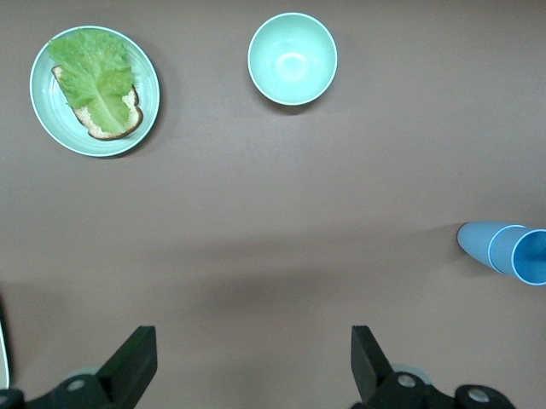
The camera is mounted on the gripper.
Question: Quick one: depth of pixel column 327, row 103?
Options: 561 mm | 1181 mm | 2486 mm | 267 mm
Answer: 561 mm

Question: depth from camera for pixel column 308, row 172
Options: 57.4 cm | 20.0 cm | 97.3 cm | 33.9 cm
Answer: 57.4 cm

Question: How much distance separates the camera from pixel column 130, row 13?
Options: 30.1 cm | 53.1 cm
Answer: 53.1 cm

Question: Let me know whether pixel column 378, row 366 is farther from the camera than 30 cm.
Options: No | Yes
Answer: No

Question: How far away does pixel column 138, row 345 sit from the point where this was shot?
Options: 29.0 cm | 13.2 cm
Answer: 13.2 cm

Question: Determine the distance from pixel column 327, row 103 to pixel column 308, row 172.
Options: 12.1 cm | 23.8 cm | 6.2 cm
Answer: 12.1 cm

